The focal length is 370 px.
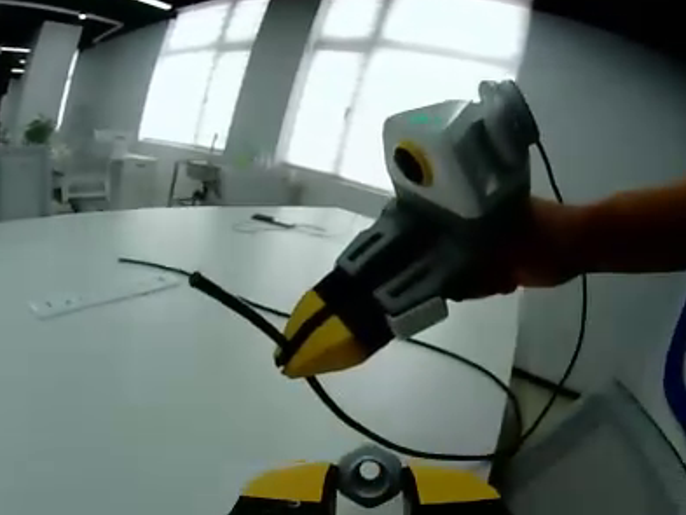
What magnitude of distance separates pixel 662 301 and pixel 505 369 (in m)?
2.138

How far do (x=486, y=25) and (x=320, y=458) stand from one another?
9.784ft

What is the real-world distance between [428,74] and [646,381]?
2.743 meters

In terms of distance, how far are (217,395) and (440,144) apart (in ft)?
1.125

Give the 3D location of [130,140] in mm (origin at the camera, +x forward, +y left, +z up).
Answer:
(3218, 2190, 1254)

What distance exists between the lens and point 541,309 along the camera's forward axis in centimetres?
222.2

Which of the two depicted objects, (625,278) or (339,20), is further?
(339,20)

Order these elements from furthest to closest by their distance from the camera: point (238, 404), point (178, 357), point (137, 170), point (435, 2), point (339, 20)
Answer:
1. point (137, 170)
2. point (339, 20)
3. point (435, 2)
4. point (178, 357)
5. point (238, 404)

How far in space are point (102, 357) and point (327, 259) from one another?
0.745 meters

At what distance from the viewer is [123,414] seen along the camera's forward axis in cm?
29.2

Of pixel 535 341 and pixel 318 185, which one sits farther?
pixel 318 185

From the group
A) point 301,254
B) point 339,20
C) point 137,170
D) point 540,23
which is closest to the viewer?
point 301,254

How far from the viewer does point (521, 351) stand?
2.304 meters

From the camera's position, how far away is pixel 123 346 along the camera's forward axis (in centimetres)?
40.3

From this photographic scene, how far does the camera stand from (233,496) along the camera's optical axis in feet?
0.805

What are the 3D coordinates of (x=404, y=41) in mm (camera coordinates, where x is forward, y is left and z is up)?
(2601, -458, 1774)

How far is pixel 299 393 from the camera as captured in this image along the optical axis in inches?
16.30

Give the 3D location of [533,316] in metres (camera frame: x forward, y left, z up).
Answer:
(2.256, -1.297, -0.383)

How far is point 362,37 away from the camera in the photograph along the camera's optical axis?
9.146 feet

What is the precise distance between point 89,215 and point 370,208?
2157 mm

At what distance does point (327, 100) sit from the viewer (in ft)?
9.811

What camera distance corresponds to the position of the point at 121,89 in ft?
14.985

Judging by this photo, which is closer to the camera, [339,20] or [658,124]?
[658,124]
